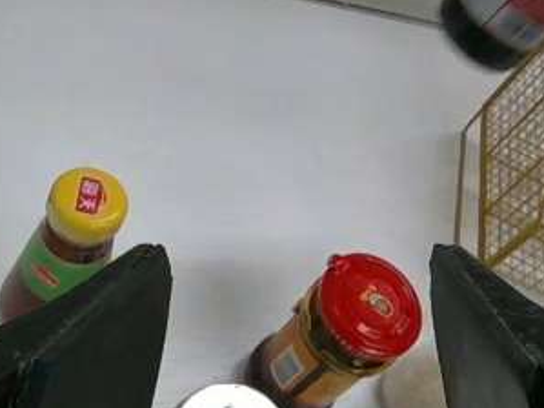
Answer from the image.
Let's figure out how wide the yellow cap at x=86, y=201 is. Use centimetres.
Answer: About 3.2 centimetres.
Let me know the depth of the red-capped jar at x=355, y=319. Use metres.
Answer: 0.393 metres or so.
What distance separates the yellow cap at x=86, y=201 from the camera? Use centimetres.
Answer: Somewhere near 29.7 centimetres.
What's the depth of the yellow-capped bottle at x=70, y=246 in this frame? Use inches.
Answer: Around 11.9 inches.
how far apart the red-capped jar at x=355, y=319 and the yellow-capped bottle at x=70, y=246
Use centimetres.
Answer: Somewhere around 16.2 centimetres.
